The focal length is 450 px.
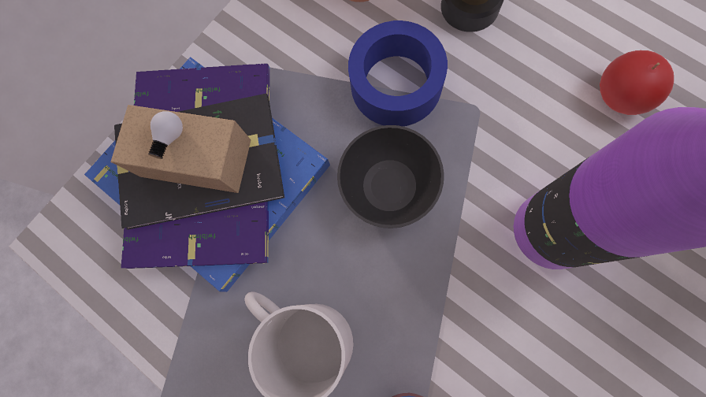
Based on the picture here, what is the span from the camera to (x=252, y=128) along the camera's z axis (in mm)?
498

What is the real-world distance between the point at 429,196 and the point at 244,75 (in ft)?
0.844

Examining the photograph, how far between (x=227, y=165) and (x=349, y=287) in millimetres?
187

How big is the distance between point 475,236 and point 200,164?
11.96 inches

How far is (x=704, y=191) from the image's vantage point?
0.238 metres

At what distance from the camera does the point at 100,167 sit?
1.713ft

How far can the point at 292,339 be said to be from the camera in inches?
19.16

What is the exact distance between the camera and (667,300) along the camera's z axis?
0.475 metres

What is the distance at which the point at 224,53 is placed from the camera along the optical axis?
1.885 feet

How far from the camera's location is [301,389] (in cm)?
43.8

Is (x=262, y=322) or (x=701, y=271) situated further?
(x=701, y=271)

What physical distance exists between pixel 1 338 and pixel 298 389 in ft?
5.003

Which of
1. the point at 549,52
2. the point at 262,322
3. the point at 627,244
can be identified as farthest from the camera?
the point at 549,52

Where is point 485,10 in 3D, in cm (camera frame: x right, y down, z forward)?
(15.6, -22.1, 52.4)

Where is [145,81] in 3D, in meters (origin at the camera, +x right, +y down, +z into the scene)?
(-0.247, -0.139, 0.531)

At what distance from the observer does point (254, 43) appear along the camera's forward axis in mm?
575

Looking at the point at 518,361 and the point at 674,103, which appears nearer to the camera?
the point at 518,361
